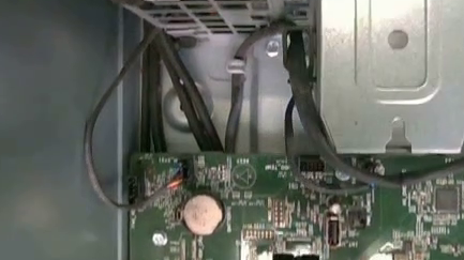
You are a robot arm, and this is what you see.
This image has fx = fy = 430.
The estimated width of the coin battery is 20 millimetres.
The metal drive cage is at a depth of 133 millimetres.
The coin battery has a depth from the camera of 213 millimetres.
